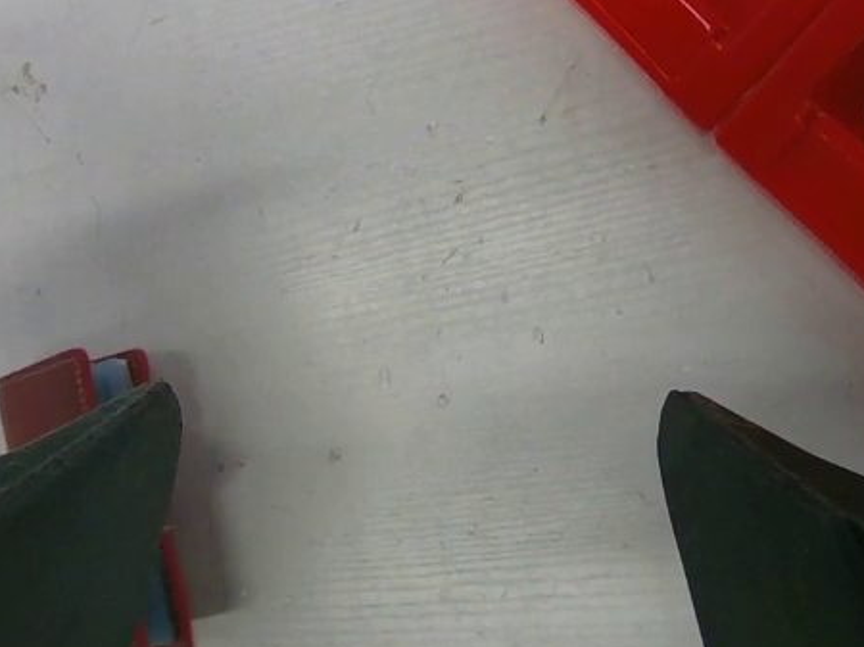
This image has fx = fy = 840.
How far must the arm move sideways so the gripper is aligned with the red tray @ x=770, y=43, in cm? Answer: 8.1 right
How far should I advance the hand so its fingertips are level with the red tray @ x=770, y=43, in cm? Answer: 8.6
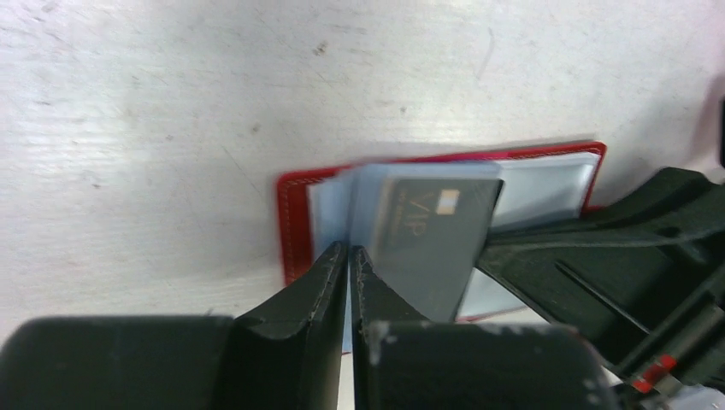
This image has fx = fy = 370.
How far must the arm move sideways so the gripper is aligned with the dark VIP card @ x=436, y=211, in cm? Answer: 3.7 right
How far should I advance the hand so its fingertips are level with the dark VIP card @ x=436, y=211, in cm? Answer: 1.6
